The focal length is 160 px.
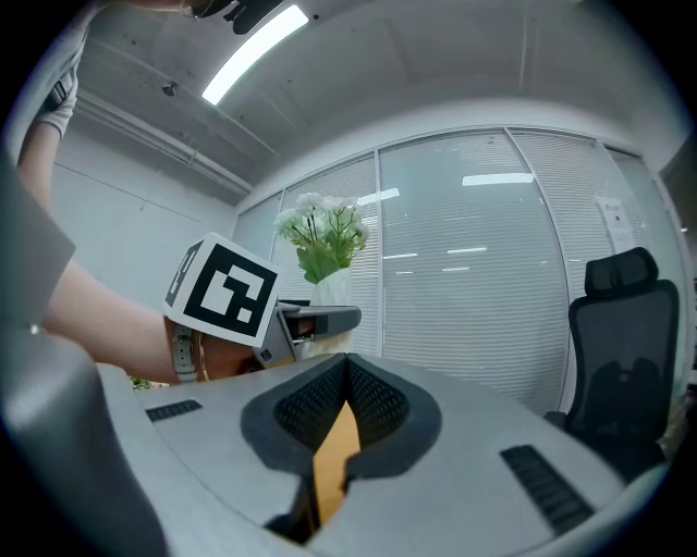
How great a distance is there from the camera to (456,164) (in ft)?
2.783

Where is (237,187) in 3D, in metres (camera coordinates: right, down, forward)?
(-1.630, -1.269, 1.954)

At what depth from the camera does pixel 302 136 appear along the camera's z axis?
1.797 meters

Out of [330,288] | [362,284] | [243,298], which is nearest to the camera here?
[243,298]

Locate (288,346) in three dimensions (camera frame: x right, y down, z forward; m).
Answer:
(-0.052, 0.060, 0.126)

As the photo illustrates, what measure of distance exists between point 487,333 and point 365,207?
1.062 metres

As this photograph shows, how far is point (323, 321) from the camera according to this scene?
160mm

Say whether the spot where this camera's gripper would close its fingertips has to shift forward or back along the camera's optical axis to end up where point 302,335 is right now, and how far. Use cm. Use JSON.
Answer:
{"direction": "forward", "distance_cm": 4.8}

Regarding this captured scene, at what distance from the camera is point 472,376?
630 millimetres

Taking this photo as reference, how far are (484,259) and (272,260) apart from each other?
1618mm

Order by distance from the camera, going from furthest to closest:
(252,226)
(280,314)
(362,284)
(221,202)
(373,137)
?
1. (221,202)
2. (252,226)
3. (373,137)
4. (362,284)
5. (280,314)

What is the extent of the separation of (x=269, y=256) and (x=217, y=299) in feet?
5.229

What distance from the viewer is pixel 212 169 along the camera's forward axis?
1.535m

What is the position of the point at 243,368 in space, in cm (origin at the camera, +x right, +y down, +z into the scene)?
(-9.5, 8.3, 11.9)

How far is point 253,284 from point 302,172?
1874mm

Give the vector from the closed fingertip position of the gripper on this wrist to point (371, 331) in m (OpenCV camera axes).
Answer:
(0.134, 0.277, 0.819)

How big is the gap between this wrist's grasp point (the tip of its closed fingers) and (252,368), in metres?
0.089

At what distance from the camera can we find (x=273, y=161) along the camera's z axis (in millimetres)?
1966

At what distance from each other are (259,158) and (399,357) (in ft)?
10.190

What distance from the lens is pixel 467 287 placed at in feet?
2.399

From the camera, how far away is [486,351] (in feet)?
2.051

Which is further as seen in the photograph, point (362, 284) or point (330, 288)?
point (362, 284)

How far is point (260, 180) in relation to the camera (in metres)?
2.010

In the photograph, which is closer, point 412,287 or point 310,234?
point 310,234

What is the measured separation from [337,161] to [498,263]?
1461 millimetres

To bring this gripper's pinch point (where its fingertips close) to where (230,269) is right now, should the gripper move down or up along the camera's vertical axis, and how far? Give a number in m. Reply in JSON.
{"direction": "up", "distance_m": 0.057}

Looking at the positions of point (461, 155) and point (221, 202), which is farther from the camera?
point (221, 202)
